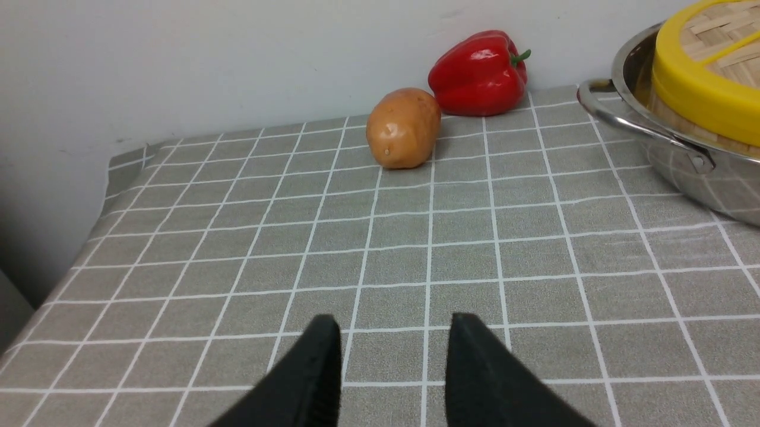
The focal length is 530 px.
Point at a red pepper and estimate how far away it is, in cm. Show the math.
Position in the image: (478, 73)
Opposite edges: (429, 73), (526, 73)
Apparent size = 526 - 429 = 97 px
Actual size ≈ 9.3 cm
Distance = focal length * actual size / apparent size = 530 * 9.3 / 97 = 50.8 cm
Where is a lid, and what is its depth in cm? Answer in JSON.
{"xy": [705, 69], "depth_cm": 33.9}
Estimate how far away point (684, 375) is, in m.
0.275
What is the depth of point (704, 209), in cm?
36.8
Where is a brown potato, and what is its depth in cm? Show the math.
Position in the image: (405, 116)
Opposite edges: (403, 88), (403, 168)
Apparent size = 168 - 88 = 80 px
Actual size ≈ 7.2 cm
Distance = focal length * actual size / apparent size = 530 * 7.2 / 80 = 47.7 cm
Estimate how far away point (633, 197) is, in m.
0.391
